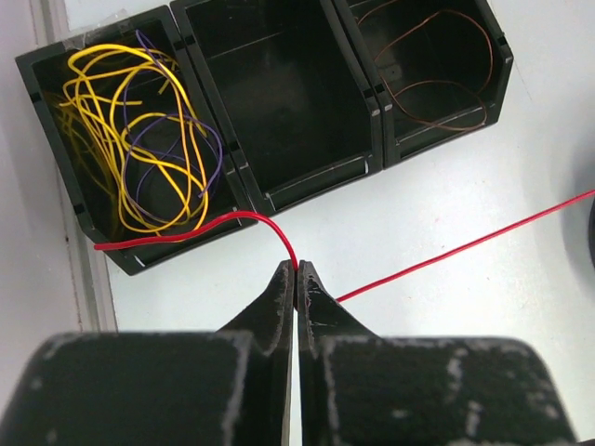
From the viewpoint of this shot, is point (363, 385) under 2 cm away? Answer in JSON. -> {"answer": false}
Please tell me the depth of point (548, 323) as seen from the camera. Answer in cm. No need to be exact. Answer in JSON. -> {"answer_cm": 36}
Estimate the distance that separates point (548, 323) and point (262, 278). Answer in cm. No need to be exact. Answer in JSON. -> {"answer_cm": 29}
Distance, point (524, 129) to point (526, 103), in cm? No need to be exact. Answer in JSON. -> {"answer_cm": 3}
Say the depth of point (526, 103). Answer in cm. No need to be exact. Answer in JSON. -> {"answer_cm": 37}
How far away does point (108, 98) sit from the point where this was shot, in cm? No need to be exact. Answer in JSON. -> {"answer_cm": 33}
